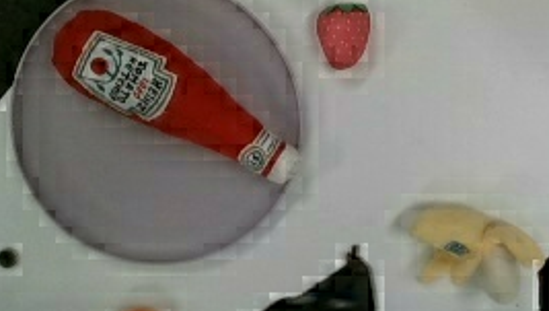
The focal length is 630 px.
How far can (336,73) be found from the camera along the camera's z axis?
0.577 meters

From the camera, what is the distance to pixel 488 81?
0.563 m

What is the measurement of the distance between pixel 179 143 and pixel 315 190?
13.1cm

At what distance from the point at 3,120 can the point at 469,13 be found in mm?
436

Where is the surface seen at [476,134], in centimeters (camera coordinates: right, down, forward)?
(18.3, -1.9, 56.1)

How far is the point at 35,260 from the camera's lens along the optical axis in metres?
0.597

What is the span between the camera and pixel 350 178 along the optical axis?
0.569m

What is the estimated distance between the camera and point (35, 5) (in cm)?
134.9

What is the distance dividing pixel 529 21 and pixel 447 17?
7.5 cm

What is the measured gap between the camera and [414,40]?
571mm

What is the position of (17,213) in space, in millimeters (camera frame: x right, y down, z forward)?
(-231, 53, 599)

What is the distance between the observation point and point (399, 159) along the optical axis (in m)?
0.566

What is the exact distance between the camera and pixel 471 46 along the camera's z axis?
0.566 meters

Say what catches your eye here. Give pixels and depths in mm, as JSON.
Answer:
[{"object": "white table", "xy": [529, 116], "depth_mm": 557}, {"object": "red toy strawberry", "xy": [344, 33], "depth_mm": 552}, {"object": "white label", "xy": [140, 83], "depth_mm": 533}, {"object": "yellow peeled soft-toy banana", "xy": [467, 244], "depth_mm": 548}, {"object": "round grey-lilac plate", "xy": [149, 209], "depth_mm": 589}]

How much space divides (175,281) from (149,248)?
1.52 inches
